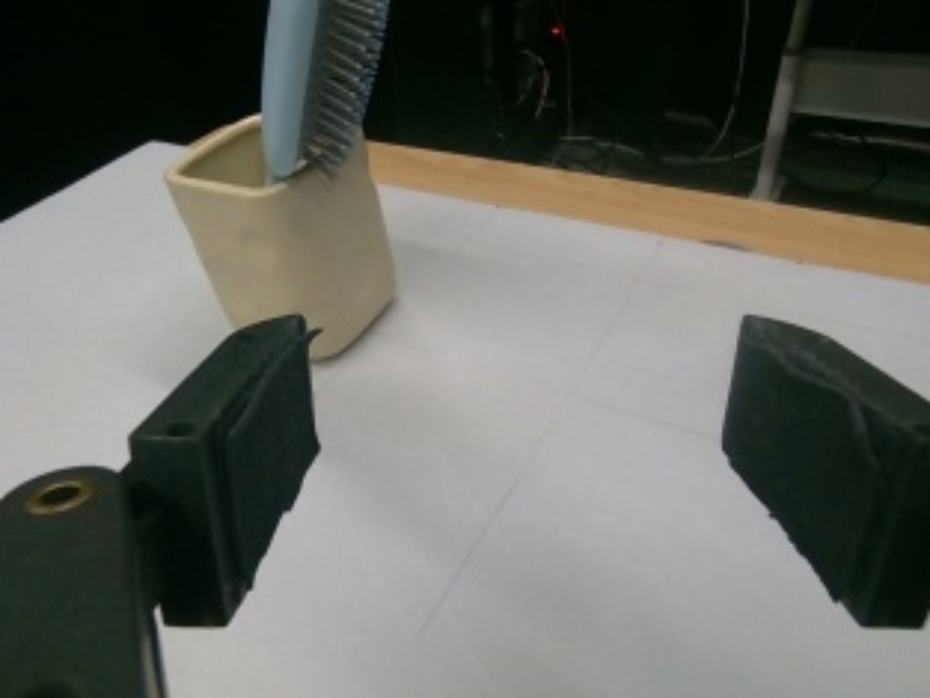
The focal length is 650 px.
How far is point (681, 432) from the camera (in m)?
0.291
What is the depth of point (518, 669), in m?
0.222
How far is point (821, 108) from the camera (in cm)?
147.5
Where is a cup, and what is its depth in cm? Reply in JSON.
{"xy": [283, 250], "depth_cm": 30.2}
